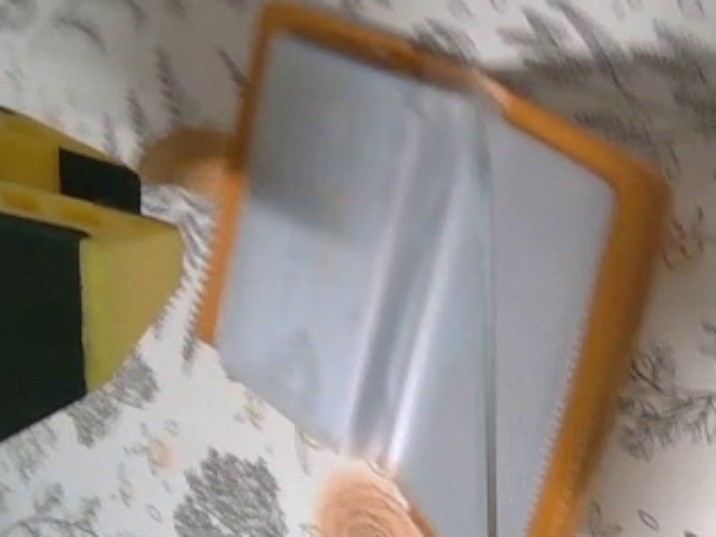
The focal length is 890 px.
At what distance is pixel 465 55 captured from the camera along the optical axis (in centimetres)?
20.8

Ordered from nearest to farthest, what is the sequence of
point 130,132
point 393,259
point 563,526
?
point 563,526 → point 393,259 → point 130,132

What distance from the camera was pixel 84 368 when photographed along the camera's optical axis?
0.193 metres

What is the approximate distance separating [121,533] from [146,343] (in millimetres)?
75

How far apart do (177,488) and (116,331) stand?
0.400ft

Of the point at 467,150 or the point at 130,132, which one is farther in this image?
the point at 130,132

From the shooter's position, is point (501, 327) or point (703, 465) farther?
point (501, 327)

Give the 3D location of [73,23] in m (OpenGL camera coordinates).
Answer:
(-0.098, 0.085, -0.325)

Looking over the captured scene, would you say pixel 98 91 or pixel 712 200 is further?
pixel 98 91

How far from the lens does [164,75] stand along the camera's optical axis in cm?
29.1

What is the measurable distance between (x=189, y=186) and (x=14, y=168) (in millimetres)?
67

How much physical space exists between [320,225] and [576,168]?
0.242 ft

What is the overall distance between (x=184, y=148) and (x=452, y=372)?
0.123 m

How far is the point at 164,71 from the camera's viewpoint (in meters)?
0.290

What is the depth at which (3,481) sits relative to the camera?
39.1 centimetres

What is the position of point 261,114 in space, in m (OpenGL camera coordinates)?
(-0.026, 0.043, -0.254)

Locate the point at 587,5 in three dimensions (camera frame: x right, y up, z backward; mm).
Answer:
(49, 56, -185)

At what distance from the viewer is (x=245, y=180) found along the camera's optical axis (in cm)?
25.6

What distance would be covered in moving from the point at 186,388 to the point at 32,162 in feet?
0.322

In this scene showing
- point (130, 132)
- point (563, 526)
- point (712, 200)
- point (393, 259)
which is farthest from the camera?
point (130, 132)

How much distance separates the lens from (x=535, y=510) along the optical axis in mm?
198

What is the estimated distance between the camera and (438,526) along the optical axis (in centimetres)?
21.9

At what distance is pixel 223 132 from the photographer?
0.273 metres
